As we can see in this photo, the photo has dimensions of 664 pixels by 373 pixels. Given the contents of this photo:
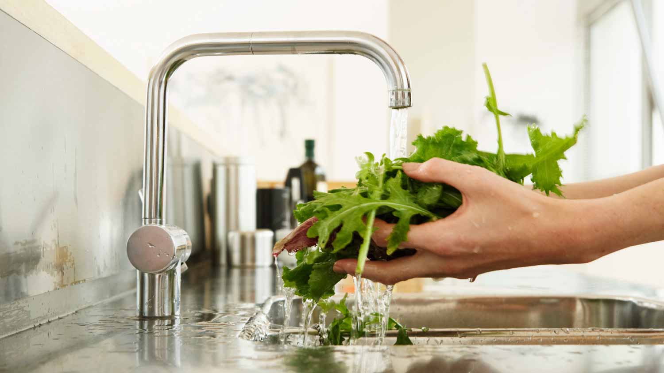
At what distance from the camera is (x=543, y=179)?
1.82 ft

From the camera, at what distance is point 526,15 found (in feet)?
13.3

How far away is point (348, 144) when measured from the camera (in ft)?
14.7

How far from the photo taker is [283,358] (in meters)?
0.45

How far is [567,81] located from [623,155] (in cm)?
62

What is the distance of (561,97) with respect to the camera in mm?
4055

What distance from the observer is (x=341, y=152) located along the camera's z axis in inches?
176

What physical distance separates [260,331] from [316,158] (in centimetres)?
378

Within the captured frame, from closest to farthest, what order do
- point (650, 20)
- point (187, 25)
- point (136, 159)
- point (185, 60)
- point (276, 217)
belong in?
1. point (185, 60)
2. point (136, 159)
3. point (276, 217)
4. point (650, 20)
5. point (187, 25)

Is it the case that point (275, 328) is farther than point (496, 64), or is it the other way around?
point (496, 64)

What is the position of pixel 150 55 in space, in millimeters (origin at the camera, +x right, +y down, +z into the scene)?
(-1380, -996, 4449)

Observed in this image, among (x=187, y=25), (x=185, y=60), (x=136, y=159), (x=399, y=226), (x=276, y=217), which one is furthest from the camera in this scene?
(x=187, y=25)

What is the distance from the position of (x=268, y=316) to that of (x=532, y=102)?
143 inches

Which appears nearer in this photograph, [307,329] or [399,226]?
[399,226]

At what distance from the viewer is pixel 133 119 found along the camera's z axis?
1013mm

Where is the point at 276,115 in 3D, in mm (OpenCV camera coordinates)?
(-438, -563, 4605)

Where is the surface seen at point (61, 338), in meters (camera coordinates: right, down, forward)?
(-0.26, 0.15, 0.57)

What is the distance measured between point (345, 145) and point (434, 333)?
3712mm

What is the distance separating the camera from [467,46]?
13.5 ft

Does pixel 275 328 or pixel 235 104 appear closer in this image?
pixel 275 328

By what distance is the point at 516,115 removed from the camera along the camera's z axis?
160 inches

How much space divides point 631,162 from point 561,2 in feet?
3.95

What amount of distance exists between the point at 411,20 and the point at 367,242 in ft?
13.2
